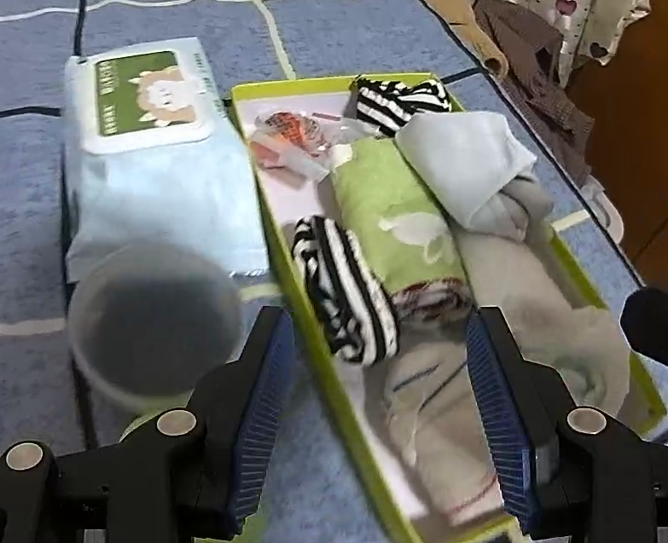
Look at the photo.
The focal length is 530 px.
viewer distance to the surface at [250, 106]: 31.8 cm.
farther from camera (the surface at [625, 272] vs the surface at [168, 233]): The surface at [625, 272].
the surface at [625, 40] range from camera: 88.4 cm.
the surface at [165, 129] depth value: 22.4 cm.
the surface at [421, 262] depth value: 24.6 cm.
